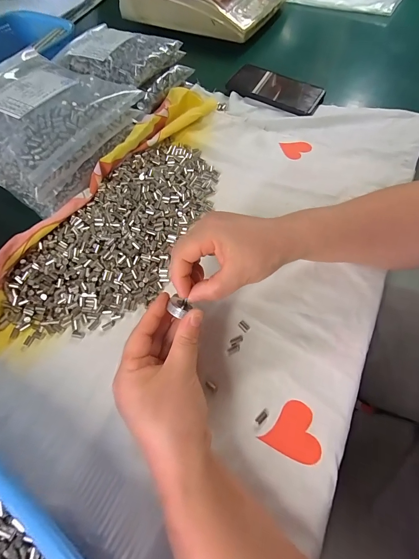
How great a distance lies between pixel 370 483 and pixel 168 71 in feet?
2.016

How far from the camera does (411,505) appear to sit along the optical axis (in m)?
0.370

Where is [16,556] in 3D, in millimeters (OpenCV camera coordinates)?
(-123, 170, 241)

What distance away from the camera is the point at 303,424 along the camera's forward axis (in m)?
0.288

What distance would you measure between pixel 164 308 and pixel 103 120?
259mm

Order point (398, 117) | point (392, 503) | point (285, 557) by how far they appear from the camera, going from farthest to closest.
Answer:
point (398, 117)
point (392, 503)
point (285, 557)

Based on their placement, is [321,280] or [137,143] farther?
[137,143]

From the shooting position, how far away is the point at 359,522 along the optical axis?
0.374 m

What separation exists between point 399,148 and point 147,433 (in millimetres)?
467

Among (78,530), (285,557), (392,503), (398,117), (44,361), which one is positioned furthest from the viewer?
(398,117)

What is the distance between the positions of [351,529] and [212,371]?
9.05 inches

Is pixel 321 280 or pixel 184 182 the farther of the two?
pixel 184 182

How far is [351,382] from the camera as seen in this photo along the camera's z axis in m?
0.300

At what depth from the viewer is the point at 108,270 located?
348 mm

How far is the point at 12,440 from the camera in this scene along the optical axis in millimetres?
302

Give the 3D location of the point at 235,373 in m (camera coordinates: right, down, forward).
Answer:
(0.025, 0.080, 0.310)

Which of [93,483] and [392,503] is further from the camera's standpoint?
[392,503]

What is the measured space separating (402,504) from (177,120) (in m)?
0.545

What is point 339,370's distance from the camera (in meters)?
0.303

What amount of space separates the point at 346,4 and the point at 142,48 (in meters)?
0.561

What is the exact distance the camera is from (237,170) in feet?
1.358

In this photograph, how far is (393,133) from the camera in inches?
16.62

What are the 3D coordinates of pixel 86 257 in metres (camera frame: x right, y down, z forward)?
(-0.139, -0.032, 0.351)
